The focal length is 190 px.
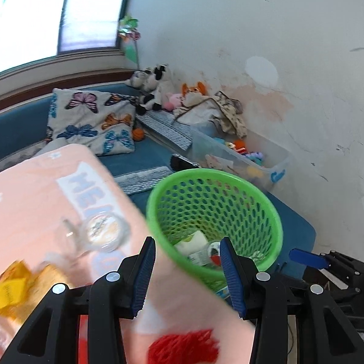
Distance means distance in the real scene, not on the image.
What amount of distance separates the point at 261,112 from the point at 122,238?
88.2cm

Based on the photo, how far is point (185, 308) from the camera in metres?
0.21

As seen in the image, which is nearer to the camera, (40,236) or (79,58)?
(40,236)

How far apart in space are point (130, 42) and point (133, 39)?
0.14 metres

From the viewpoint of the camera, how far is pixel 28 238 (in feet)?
0.78

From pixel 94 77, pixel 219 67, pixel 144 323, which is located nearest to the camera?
pixel 144 323

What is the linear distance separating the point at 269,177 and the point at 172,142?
59.1cm

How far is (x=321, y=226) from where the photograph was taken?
744mm

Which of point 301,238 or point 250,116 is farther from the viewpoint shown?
point 250,116

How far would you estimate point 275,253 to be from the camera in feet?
0.93

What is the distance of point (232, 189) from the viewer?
44.9 cm

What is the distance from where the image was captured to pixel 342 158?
23.49 inches

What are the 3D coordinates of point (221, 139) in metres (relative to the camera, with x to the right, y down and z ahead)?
(0.211, -0.231, 0.982)

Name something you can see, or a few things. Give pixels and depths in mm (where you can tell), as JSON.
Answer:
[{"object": "yellow wrapper", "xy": [9, 289]}, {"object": "green basket", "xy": [248, 186], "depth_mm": 423}]

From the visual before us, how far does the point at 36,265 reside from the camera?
0.21 metres

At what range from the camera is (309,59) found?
0.55 meters

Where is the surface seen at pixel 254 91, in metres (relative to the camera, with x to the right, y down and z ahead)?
(0.369, -0.476, 0.833)

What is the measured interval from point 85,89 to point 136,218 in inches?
47.18
